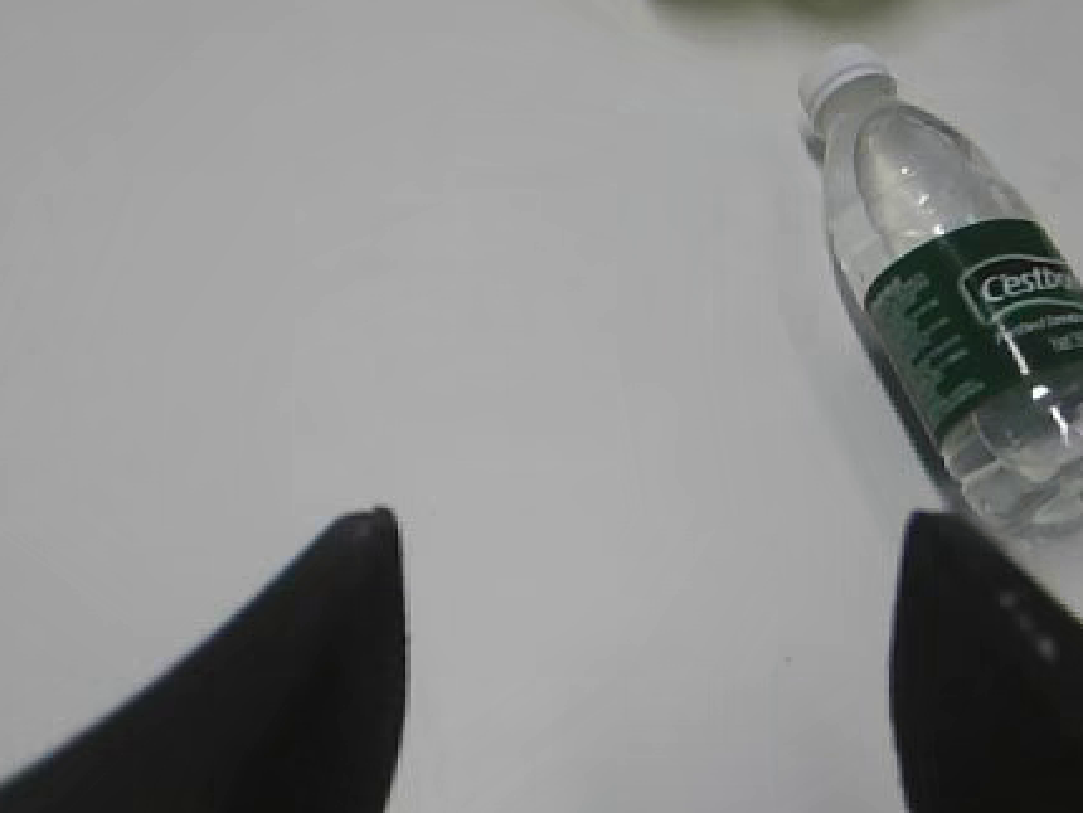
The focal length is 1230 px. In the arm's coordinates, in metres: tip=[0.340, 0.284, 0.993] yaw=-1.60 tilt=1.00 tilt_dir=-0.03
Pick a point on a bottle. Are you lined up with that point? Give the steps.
Bottle: at (1028, 396)
Going straight down, the gripper lands: below the picture
Offset right in the picture ≈ 0.108 m
Offset up in the picture ≈ 0.129 m
Picture right, in the arm's axes = (cos(yaw), sin(yaw)) = (cos(-1.60), sin(-1.60)) = (-0.029, -1.000)
Picture up, in the arm's axes = (-sin(yaw), cos(yaw)) = (1.000, -0.029)
Move = offset right × picture right + offset up × picture up = 0.108 × (-0.029, -1.000) + 0.129 × (1.000, -0.029) = (0.126, -0.112) m
Goal = tip + move = (0.340, 0.284) + (0.126, -0.112) = (0.466, 0.172) m
Distance to move = √(0.126² + (-0.112)²) = 0.169 m
Lined up (within 0.02 m)? 0.169 ≥ 0.02, so no
